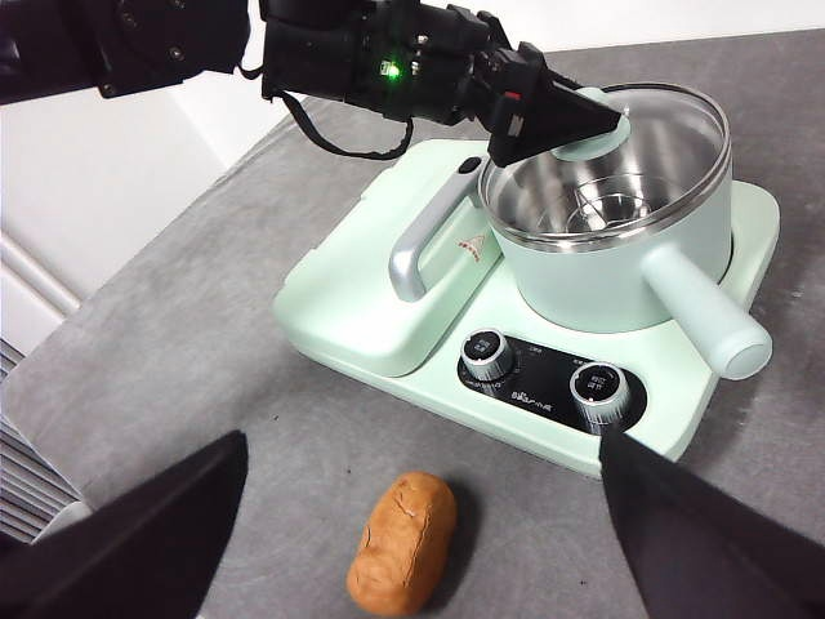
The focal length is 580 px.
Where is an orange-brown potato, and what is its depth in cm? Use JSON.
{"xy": [404, 542], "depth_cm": 36.6}
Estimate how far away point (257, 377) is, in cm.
60.1
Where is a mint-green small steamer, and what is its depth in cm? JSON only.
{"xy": [606, 271], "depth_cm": 35.4}
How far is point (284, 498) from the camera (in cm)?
48.4
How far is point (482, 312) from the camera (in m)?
0.460
